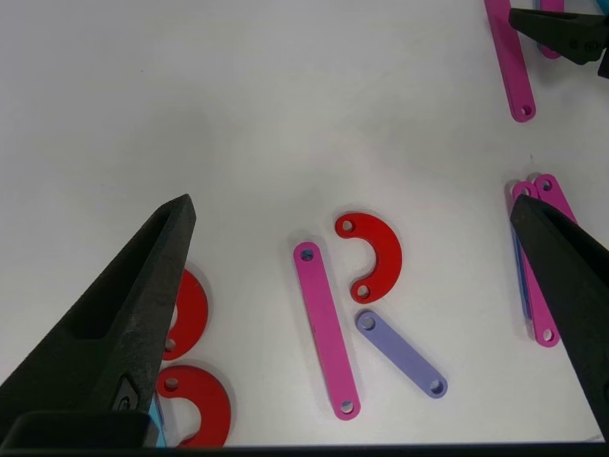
Seen from the camera, the surface at x=318, y=150 lies at a depth of 31.7 centimeters.
In this image, the depth of the surface at x=140, y=388 is roughly 8.3 centimeters.
The z-distance from the camera to the surface at x=443, y=212 is 32.0 centimeters.
The surface at x=435, y=87 lies at a distance from the surface at x=14, y=72 of about 32.1 centimeters.
